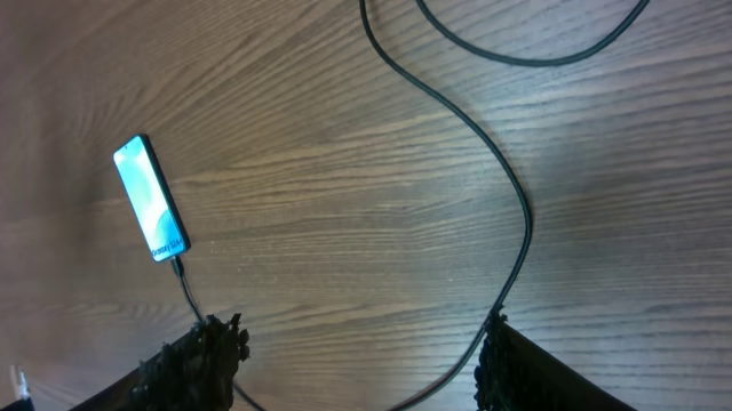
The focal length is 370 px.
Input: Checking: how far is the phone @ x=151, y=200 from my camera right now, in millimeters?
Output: 469 millimeters
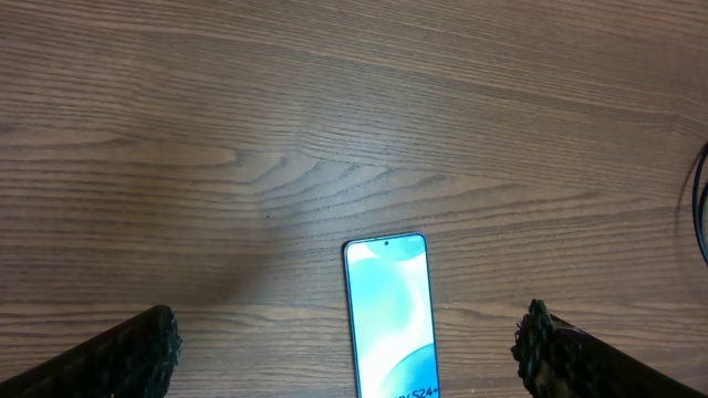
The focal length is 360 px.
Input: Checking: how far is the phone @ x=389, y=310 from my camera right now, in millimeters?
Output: 310 millimeters
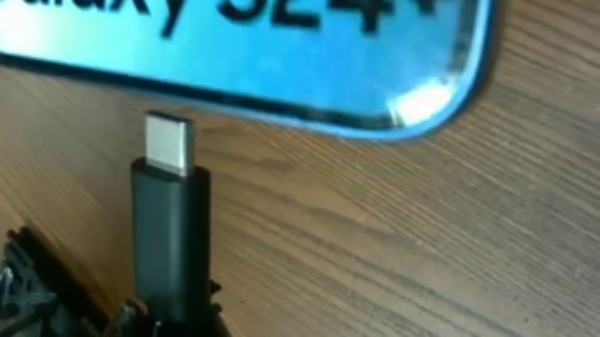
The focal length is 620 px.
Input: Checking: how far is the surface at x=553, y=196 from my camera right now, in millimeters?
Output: 291 millimeters
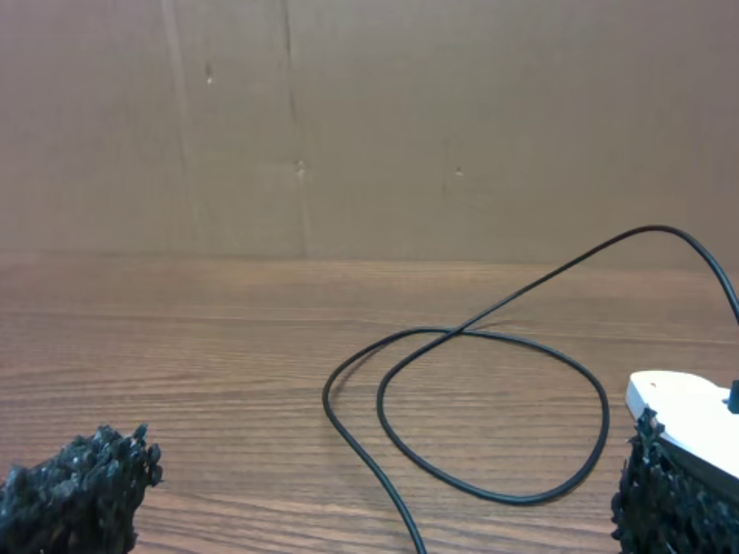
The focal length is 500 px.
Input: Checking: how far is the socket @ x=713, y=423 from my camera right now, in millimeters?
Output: 279 millimeters
